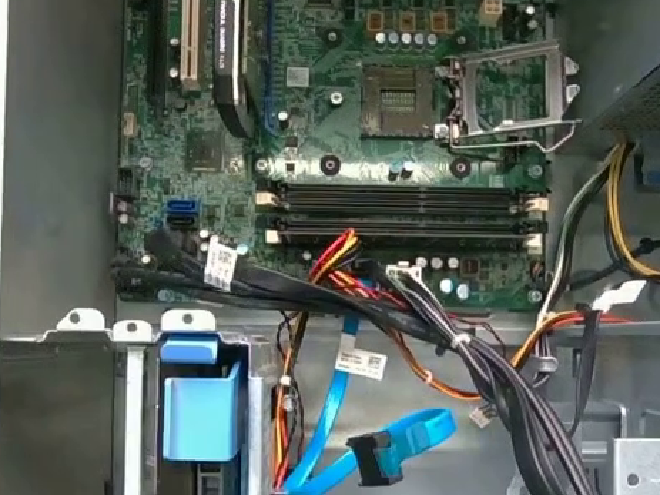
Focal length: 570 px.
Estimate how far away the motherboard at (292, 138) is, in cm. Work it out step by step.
Real size: about 22.9 cm
Edge pixels: (121, 136), (530, 143)
Apparent size = sqrt((530 - 121)^2 + (143 - 136)^2) = 409 px
Depth = focal length * real size / apparent size = 570 * 22.9 / 409 = 31.9 cm
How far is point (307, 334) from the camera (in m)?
0.332
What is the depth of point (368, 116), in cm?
32.3
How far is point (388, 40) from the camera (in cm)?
32.5
